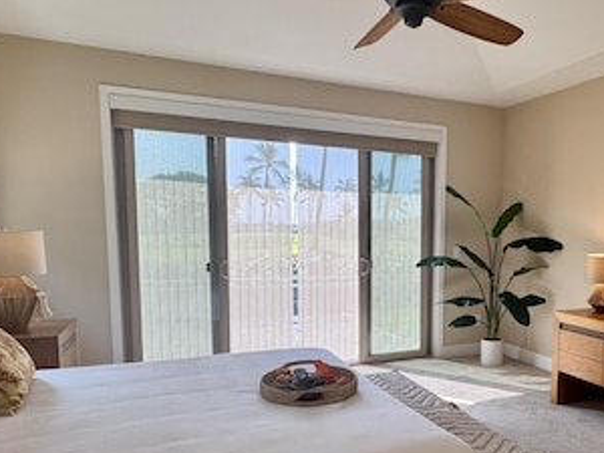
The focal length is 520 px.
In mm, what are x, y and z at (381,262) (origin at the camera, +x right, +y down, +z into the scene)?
(795, 361, 4973)

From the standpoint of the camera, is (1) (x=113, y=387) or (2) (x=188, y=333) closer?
(1) (x=113, y=387)

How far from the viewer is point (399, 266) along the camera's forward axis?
199 inches

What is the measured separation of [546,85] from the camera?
4369 mm

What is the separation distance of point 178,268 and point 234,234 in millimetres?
513

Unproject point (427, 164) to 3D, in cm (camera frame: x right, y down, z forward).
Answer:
(127, -60, 507)

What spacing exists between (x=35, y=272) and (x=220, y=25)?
6.48 feet

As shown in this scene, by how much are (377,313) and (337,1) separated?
106 inches

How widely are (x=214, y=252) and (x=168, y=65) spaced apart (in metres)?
1.44

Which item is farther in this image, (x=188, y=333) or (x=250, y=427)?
(x=188, y=333)

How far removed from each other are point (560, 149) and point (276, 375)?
346 cm

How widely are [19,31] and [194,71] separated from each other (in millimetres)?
1064

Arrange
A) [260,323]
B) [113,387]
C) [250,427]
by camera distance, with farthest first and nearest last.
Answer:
[260,323]
[113,387]
[250,427]

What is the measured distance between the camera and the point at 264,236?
4.65m

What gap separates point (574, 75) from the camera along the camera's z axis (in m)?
4.03

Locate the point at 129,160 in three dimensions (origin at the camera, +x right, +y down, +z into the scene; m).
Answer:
(-1.20, -0.46, 4.39)

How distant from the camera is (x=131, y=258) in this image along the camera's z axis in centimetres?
440

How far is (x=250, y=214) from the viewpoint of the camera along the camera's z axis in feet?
15.1

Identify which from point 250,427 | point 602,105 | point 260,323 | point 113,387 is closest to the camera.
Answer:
point 250,427

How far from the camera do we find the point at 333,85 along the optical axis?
470 centimetres

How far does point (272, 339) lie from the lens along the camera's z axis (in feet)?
15.4

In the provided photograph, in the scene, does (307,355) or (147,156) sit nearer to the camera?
(307,355)

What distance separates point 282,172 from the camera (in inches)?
184
